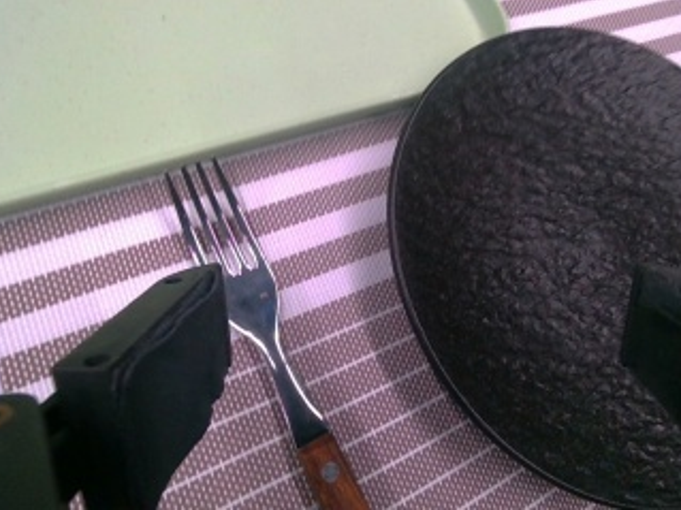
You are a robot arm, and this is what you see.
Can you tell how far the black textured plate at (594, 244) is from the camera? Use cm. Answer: I'd estimate 19.9 cm.
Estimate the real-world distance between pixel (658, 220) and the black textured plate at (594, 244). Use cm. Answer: roughly 4.0 cm
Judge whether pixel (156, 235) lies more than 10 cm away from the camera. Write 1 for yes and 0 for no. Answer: 1
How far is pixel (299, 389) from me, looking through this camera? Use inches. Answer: It's about 6.6 in away.
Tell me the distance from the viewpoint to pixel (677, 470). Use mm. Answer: It's roughly 164 mm from the lens.
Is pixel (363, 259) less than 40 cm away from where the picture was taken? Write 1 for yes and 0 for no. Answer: 1
